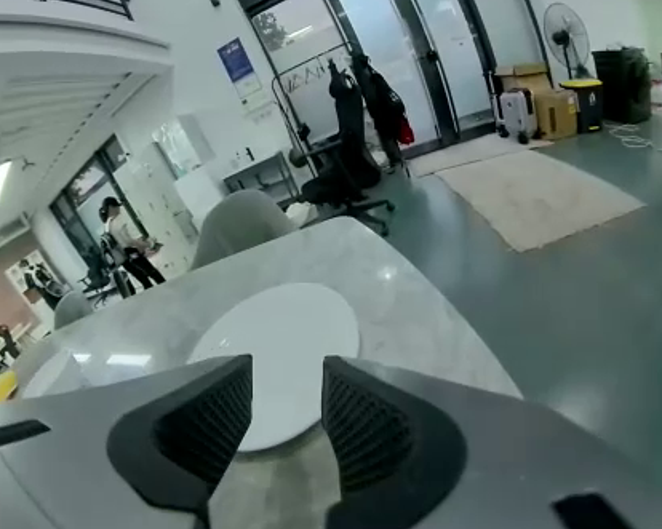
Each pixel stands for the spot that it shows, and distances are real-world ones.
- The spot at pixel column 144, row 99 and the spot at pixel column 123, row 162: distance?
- 1.22 m
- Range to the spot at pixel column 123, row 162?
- 2.76 m
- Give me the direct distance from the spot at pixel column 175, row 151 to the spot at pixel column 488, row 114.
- 3.95 m
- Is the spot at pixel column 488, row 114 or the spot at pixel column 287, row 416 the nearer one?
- the spot at pixel column 287, row 416
